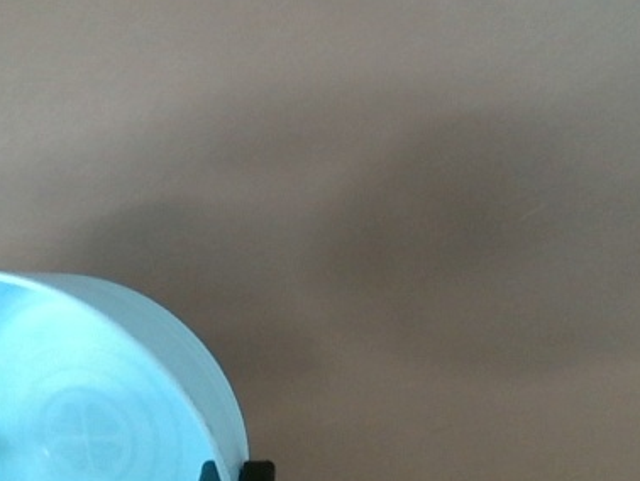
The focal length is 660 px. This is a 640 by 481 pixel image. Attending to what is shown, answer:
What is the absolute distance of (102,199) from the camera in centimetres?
33.0

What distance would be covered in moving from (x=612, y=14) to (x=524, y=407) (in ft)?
0.579

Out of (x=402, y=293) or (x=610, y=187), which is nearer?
(x=610, y=187)

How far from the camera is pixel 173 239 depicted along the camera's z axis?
1.078 ft

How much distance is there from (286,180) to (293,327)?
2.93 inches

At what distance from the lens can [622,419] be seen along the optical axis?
30.7cm

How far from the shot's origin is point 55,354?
0.172 metres

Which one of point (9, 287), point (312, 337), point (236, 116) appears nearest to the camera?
point (9, 287)

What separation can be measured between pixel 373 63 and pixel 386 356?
138mm

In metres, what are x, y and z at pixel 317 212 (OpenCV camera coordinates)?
(-0.002, -0.013, 0.310)

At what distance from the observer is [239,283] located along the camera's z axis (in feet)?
1.074

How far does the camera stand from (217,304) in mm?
333

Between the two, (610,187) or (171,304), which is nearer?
(610,187)

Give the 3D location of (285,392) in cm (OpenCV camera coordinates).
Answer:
(-1.8, 7.9, 33.8)

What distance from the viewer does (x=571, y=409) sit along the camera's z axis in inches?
12.23

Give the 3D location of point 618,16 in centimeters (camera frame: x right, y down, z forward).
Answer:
(11.7, -8.8, 26.5)

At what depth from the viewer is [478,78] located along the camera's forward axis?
28.1 cm

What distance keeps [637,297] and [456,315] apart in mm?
77

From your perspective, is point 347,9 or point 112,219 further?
point 112,219

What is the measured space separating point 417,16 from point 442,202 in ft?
0.264

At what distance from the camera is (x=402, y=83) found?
287 mm

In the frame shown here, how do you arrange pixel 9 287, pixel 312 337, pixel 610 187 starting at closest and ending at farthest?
pixel 9 287 < pixel 610 187 < pixel 312 337

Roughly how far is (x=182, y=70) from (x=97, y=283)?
0.545 ft
